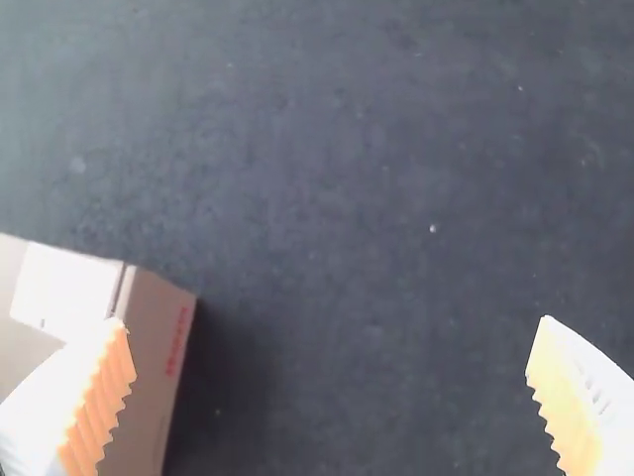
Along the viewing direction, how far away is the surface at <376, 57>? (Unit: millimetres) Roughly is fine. ~378 mm
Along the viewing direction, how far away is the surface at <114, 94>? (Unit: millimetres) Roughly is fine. ~408 mm
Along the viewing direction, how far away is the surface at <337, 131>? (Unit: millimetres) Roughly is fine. ~364 mm
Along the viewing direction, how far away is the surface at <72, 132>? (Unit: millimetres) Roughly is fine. ~404 mm
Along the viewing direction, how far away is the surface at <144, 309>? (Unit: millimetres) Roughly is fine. ~278 mm
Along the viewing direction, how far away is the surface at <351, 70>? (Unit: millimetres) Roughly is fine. ~377 mm
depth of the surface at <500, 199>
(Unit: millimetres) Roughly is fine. ~332 mm
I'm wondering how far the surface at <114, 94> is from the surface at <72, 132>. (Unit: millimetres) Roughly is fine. ~48 mm
